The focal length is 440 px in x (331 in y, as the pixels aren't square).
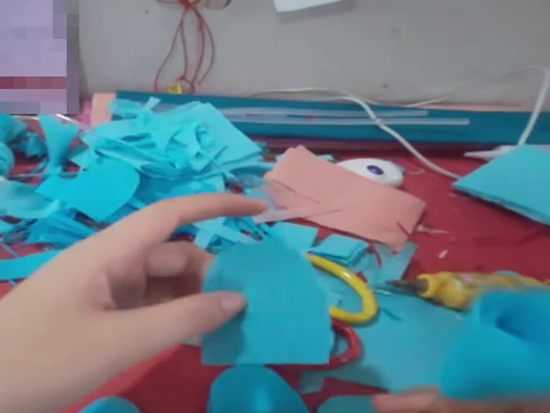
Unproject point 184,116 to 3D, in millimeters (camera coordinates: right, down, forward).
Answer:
(-80, -103, 376)

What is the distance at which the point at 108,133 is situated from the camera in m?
0.344

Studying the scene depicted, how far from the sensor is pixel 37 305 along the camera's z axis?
111 millimetres

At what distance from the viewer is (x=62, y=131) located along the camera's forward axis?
0.342 meters

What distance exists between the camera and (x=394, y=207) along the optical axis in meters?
0.357

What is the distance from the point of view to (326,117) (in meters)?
0.457

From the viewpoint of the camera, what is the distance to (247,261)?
0.511 feet

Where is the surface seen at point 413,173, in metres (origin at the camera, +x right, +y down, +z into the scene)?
(0.124, -0.039, 0.440)

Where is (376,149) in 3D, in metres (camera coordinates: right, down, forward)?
(0.095, -0.072, 0.458)

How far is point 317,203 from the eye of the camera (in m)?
0.347

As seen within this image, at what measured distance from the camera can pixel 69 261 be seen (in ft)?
0.401

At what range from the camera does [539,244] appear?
37.5 cm

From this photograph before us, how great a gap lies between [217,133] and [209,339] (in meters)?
0.268
